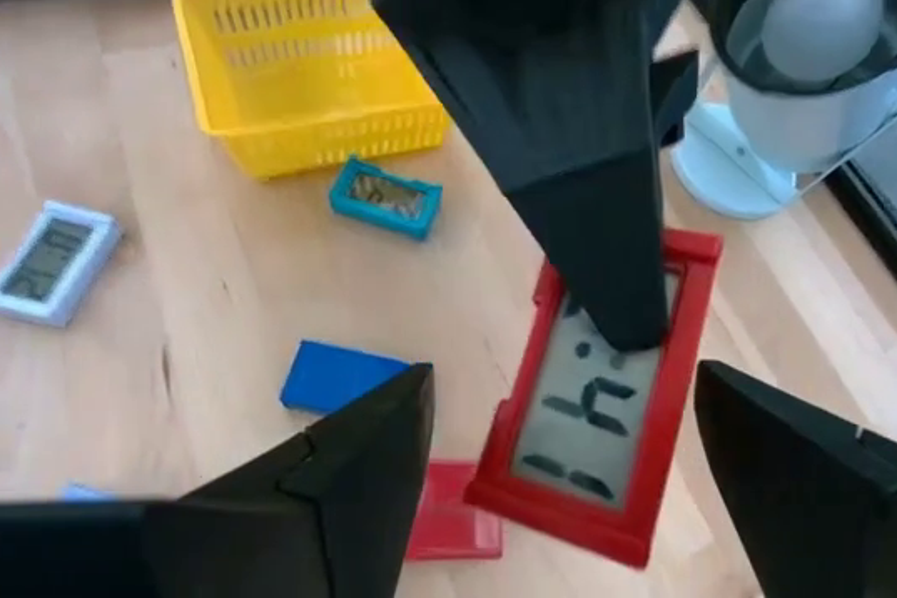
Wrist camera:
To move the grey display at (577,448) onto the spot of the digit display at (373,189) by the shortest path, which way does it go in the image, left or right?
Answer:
left
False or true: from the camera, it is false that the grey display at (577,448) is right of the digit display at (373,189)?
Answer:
false
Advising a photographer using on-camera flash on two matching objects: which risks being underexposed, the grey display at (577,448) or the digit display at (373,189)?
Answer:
the digit display
